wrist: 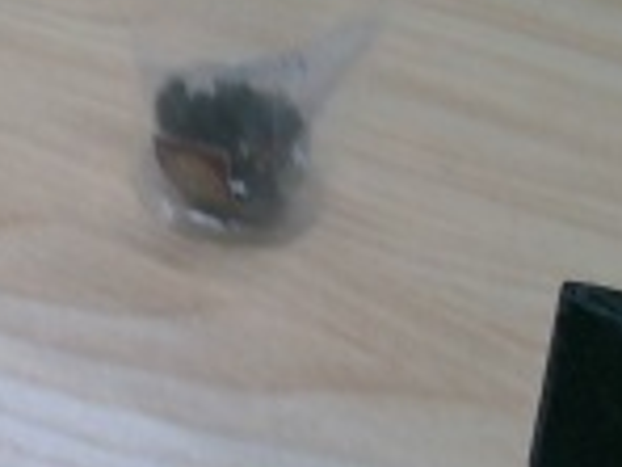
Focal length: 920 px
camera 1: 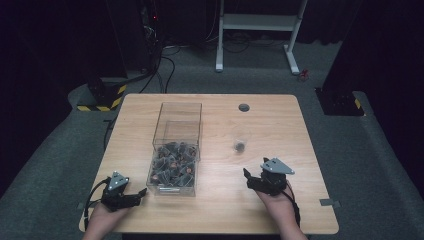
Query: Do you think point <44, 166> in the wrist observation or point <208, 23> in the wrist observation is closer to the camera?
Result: Point <208, 23> in the wrist observation.
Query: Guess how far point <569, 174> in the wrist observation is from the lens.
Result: ~27.1 centimetres.
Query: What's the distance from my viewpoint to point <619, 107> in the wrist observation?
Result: ~30.0 centimetres.
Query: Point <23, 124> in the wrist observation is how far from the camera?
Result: ~24.1 centimetres.
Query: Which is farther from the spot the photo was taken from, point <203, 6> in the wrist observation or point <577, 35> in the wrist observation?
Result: Point <577, 35> in the wrist observation.
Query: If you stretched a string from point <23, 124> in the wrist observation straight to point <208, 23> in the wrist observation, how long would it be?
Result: ~8.4 centimetres.
